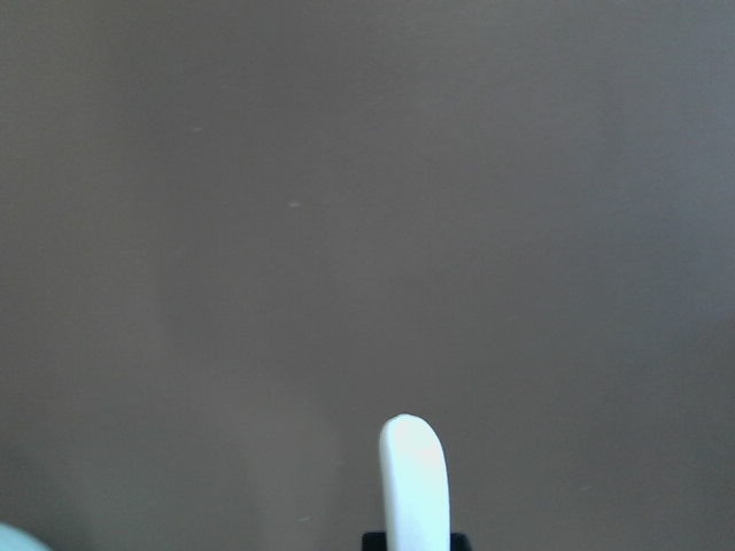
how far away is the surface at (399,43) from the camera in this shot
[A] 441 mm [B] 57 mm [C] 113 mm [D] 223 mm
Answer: D
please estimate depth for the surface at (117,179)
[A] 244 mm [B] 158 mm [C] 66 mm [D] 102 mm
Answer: A
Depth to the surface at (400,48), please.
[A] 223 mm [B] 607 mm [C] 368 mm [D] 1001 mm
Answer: A
